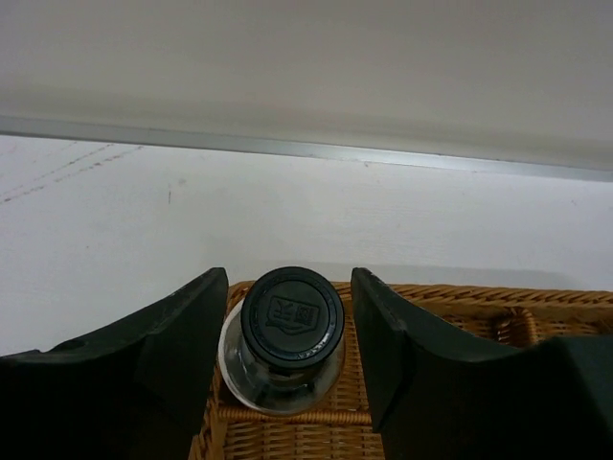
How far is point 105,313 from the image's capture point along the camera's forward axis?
0.360 m

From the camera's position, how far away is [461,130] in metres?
0.443

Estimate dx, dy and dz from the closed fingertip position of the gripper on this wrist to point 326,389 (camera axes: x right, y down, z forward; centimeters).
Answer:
(1.8, 5.8, 3.2)

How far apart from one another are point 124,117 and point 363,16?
1.007ft

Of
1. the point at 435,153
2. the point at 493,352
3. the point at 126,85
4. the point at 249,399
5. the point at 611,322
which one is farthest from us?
the point at 435,153

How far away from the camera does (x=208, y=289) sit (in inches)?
4.79

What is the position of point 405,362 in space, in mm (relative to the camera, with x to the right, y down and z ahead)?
(21, 25, 72)

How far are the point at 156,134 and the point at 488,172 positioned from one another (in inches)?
15.88

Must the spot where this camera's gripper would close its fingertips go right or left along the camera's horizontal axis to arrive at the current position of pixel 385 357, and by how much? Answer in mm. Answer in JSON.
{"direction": "right", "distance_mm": 26}

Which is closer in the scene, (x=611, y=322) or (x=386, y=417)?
(x=386, y=417)

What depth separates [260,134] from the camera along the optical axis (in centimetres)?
45.6

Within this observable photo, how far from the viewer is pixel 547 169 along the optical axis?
0.464 m

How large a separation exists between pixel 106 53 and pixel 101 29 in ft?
0.096

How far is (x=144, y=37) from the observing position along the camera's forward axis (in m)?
0.350

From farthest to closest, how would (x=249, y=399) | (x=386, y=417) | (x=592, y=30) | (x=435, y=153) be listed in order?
(x=435, y=153)
(x=592, y=30)
(x=249, y=399)
(x=386, y=417)

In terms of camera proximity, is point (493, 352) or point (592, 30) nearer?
point (493, 352)

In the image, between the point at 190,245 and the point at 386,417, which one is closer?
the point at 386,417

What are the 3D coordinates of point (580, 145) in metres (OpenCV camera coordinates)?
(0.346, -0.111, 0.454)

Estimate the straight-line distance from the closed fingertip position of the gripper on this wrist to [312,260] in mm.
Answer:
244

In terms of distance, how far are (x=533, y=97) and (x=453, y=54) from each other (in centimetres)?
11.3

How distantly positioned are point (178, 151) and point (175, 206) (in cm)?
7.2

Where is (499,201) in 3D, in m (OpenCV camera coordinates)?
(0.234, -0.039, 0.433)

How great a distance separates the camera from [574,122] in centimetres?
41.6

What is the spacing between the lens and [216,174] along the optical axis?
0.428 metres

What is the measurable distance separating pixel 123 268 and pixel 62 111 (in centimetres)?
22.9

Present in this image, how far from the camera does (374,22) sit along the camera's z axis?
0.320 metres

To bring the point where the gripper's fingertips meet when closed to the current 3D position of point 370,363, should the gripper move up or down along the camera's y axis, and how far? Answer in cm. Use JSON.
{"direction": "down", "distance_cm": 2.2}
